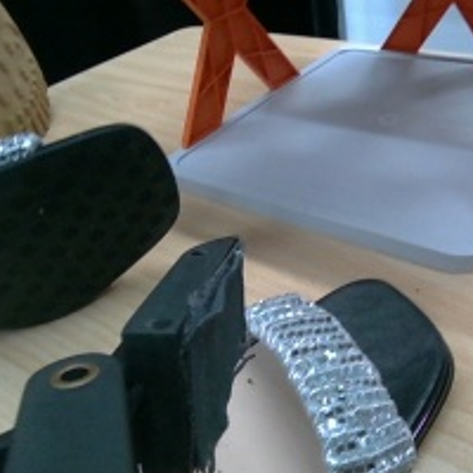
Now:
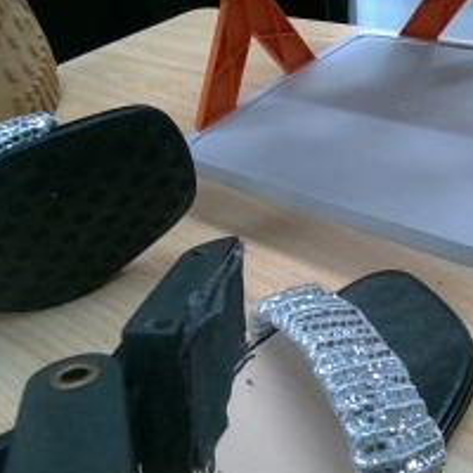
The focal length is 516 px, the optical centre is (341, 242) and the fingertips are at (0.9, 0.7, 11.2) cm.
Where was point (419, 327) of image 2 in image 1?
[395, 333]
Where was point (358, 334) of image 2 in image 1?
[331, 341]
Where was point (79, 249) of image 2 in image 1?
[67, 264]
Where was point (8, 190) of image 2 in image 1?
out of view
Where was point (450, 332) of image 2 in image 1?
[424, 337]
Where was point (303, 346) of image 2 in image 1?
[279, 353]
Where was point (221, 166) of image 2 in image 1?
[206, 182]
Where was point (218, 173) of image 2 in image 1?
[204, 189]
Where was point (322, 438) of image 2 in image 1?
[298, 442]
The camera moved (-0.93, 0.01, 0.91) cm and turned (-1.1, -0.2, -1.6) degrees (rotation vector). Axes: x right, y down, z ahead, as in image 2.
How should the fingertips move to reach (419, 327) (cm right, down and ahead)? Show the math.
In image 1: (395, 333)
Lens distortion: small
Without the rotation = (395, 333) rotated by (1.1, 0.2, 1.6) degrees = (394, 324)
Parallax in x = 394 - 419 = -25 px
Pixels from centre = 394 - 341 = 53 px
Depth = (focal length * move right - pixels from centre * move ahead) / parallax = (516 * (-0.93) - 53 * 0.91) / (-25) = (-479.88 - 48.23) / (-25) = -528.11 / (-25) = 21.1 cm
Right of the camera = (x - centre x) * depth / focal length = (419 - 341) * 21.1 / 516 = 3.2 cm
Down from the camera = (y - centre y) * depth / focal length = (327 - 242) * 21.1 / 516 = 3.5 cm
Offset = (right, down, depth) - fingertips = (3.2, 3.5, 21.1) - (0.9, 0.7, 11.2) = (2.3, 2.8, 9.9) cm
Between the fingers? no
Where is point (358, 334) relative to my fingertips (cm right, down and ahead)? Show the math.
In image 1: (331, 341)
Lens distortion: small
Without the rotation = (331, 341) rotated by (1.1, 0.2, 1.6) degrees = (330, 330)
Parallax in x = 330 - 358 = -28 px
Pixels from centre = 330 - 341 = -11 px
Depth = (focal length * move right - pixels from centre * move ahead) / parallax = (516 * (-0.93) - (-11) * 0.91) / (-28) = (-479.88 - (-10.01)) / (-28) = -469.87 / (-28) = 16.8 cm
Right of the camera = (x - centre x) * depth / focal length = (358 - 341) * 16.8 / 516 = 0.6 cm
Down from the camera = (y - centre y) * depth / focal length = (334 - 242) * 16.8 / 516 = 3.0 cm
Offset = (right, down, depth) - fingertips = (0.6, 3.0, 16.8) - (0.9, 0.7, 11.2) = (-0.3, 2.3, 5.6) cm
Between the fingers? no
